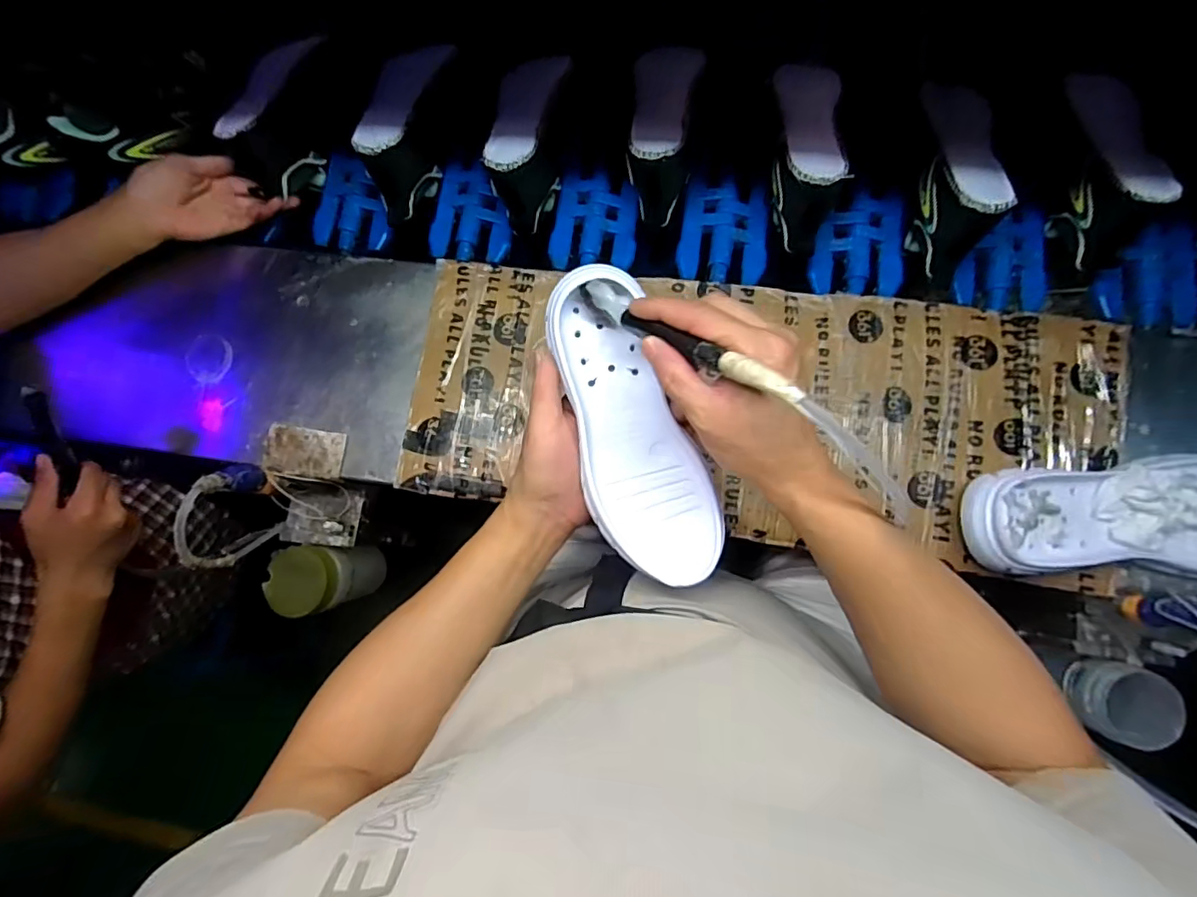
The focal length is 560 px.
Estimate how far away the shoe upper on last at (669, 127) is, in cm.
57.4
